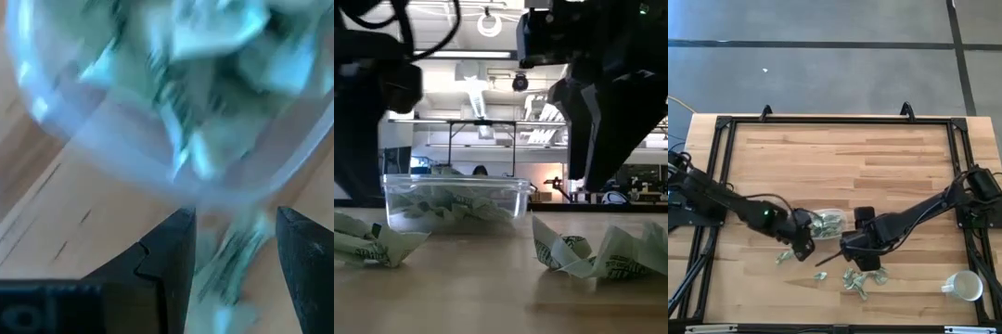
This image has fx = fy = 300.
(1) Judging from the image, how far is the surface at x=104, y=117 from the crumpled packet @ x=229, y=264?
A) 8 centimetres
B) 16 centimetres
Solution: A)
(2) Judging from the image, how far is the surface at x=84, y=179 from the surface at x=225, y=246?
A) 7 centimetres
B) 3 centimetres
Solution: A)
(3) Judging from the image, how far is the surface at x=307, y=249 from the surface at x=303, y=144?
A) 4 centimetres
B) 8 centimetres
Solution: B)
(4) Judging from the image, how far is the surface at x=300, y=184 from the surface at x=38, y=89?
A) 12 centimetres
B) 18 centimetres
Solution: A)
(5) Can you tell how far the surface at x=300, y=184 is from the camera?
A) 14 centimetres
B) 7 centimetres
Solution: A)
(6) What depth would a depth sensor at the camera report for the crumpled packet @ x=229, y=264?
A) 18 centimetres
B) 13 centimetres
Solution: B)
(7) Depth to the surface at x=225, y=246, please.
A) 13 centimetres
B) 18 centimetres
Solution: A)
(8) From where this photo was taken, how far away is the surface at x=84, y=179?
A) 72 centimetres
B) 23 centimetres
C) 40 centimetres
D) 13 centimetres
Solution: D)
